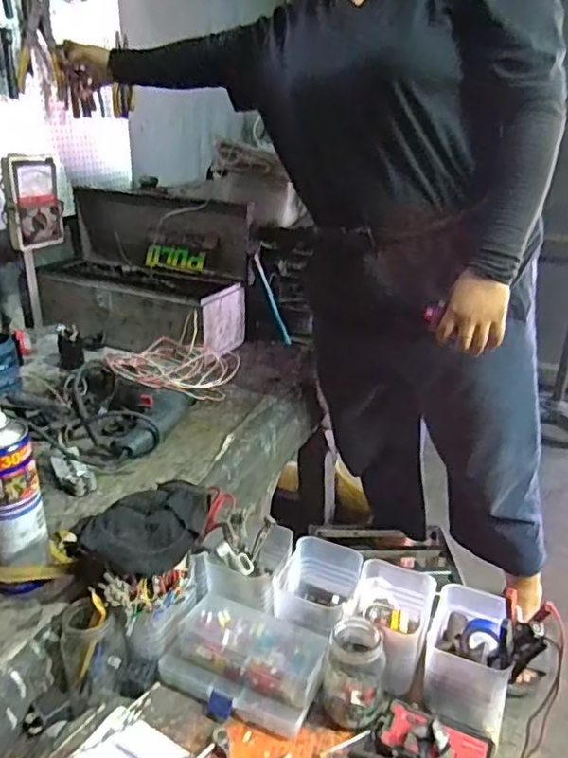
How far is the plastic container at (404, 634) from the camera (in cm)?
69.1
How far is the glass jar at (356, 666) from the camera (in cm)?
62.4
